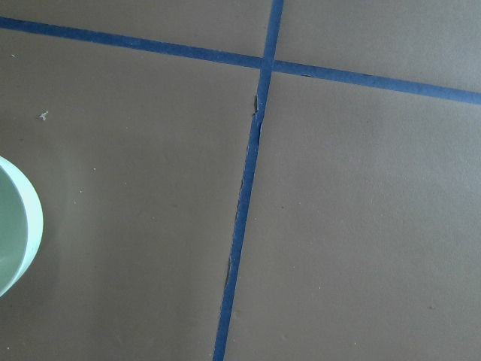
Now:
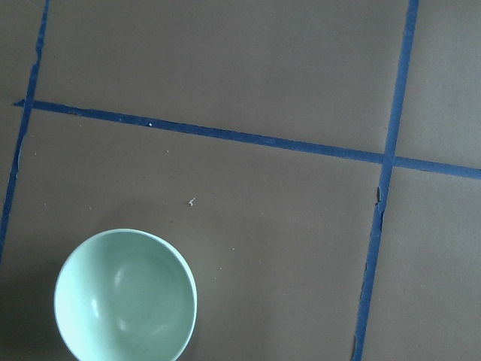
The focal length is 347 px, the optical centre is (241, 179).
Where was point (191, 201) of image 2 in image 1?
[43, 115]
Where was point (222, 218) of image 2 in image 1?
[80, 134]
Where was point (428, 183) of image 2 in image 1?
[309, 91]
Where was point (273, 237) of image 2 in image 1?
[140, 154]
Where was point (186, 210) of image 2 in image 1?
[37, 126]
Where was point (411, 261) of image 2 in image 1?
[290, 177]
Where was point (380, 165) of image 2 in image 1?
[258, 71]
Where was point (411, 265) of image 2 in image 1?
[290, 182]
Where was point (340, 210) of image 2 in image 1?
[214, 122]
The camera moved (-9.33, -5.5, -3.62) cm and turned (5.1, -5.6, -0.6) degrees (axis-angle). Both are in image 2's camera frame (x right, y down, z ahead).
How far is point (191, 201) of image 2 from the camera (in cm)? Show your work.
In image 1: (43, 115)
Lens distortion: small
With the camera's turn undone = (43, 115) rotated by (-5.1, 5.6, 0.6) degrees = (88, 147)
Disparity in x = 88 − 191 = -103 px
Pixels from centre = 88 − 241 = -153 px
Depth = (focal length × move right − pixels from centre × move ahead) ÷ disparity = (347 × (-9.33) − (-153) × (-3.62)) ÷ (-103) = (-3237.51 − 553.86) ÷ (-103) = -3791.37 ÷ (-103) = 36.8 cm
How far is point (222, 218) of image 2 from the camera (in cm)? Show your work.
In image 1: (80, 134)
Lens distortion: small
With the camera's turn undone = (80, 134) rotated by (-5.1, 5.6, 0.6) degrees = (121, 165)
Disparity in x = 121 − 222 = -101 px
Pixels from centre = 121 − 241 = -120 px
Depth = (focal length × move right − pixels from centre × move ahead) ÷ disparity = (347 × (-9.33) − (-120) × (-3.62)) ÷ (-101) = (-3237.51 − 434.4) ÷ (-101) = -3671.91 ÷ (-101) = 36.4 cm
